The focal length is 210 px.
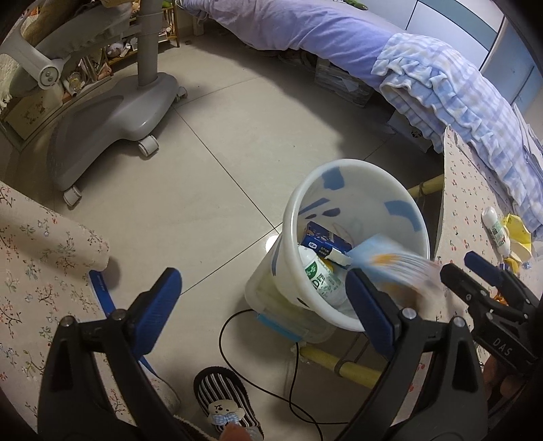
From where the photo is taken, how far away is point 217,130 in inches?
24.77

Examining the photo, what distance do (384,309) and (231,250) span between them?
427 millimetres

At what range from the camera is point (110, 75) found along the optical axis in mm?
775

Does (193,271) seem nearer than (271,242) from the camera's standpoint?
Yes

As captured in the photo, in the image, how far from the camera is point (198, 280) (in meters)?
0.440

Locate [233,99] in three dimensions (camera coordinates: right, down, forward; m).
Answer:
(-0.113, -0.437, 0.707)

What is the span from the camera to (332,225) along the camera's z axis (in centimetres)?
35.6

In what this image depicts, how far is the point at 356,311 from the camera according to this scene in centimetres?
9.1

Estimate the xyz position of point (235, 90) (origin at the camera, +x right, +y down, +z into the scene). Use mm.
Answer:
(-111, -496, 735)

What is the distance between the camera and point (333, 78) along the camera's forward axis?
2.395 feet

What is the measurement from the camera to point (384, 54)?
364 millimetres

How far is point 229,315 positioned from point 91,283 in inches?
13.10

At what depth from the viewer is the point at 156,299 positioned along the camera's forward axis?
0.260 ft

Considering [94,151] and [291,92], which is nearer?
[94,151]

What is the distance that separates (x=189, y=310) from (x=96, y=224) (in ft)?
1.213

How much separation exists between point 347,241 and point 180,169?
47.2 cm

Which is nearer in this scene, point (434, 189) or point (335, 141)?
point (434, 189)
